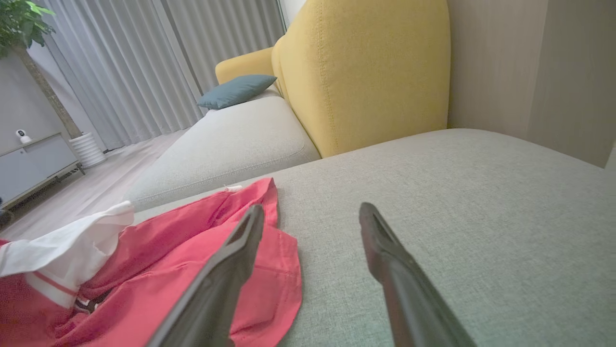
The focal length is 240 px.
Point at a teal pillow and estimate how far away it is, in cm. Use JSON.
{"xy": [244, 87], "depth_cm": 158.7}
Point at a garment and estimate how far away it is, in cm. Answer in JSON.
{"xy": [167, 246], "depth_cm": 24.3}
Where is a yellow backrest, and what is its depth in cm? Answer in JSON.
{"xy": [360, 53], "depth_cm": 46.0}
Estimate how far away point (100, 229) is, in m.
0.221
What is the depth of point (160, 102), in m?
3.301
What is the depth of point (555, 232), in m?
0.190
